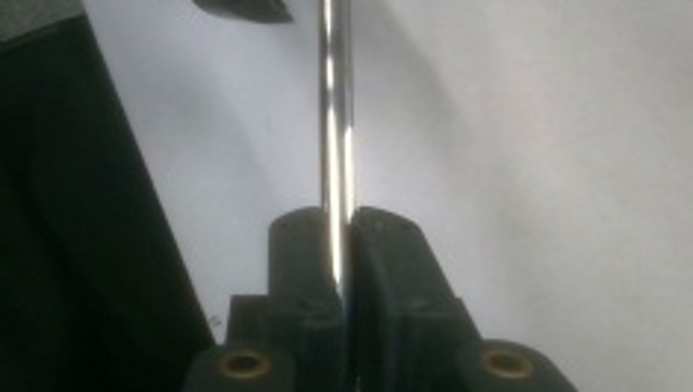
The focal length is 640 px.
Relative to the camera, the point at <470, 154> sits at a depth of 6.7 inches.
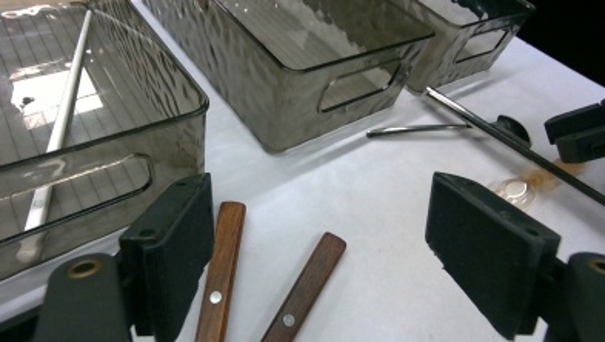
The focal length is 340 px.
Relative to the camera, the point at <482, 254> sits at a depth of 3.1 inches.
